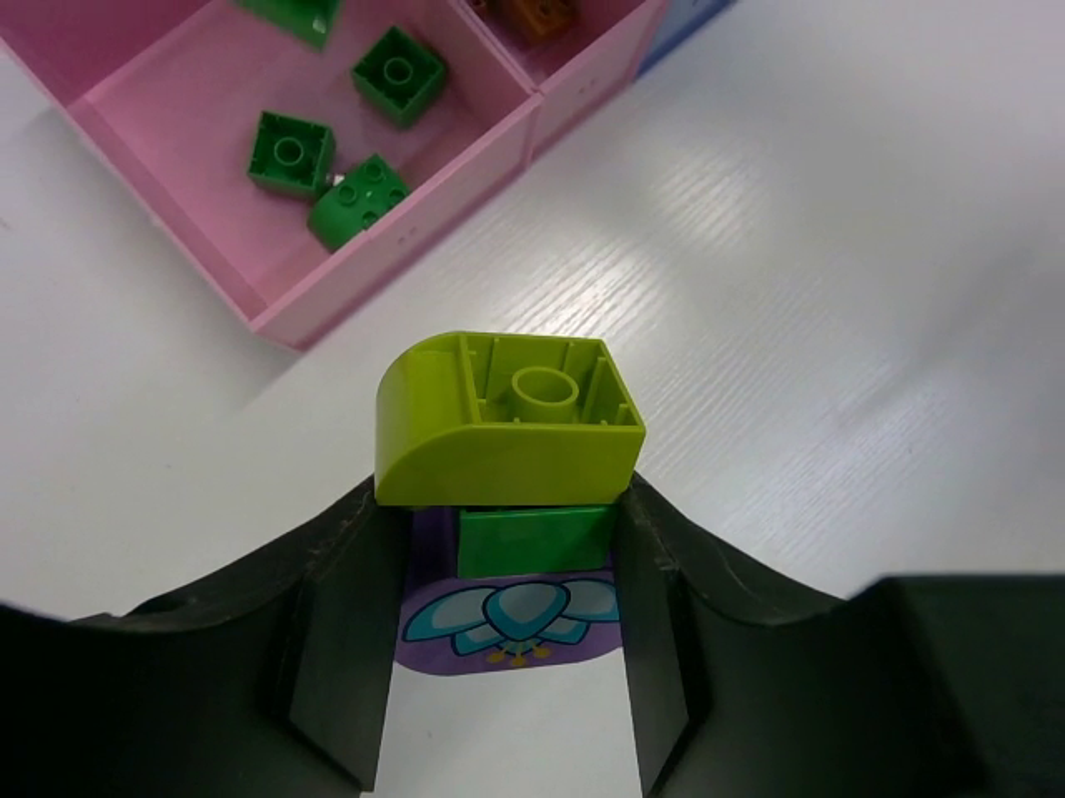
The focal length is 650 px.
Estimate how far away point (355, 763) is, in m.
0.10
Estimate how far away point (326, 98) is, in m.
0.32
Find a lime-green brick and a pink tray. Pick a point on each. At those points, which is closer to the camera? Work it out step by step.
Lime-green brick: at (574, 439), depth ≈ 11.4 cm
Pink tray: at (163, 82), depth ≈ 31.7 cm
Comparison: 11.4 < 31.7
Closer: lime-green brick
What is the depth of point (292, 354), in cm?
31.9
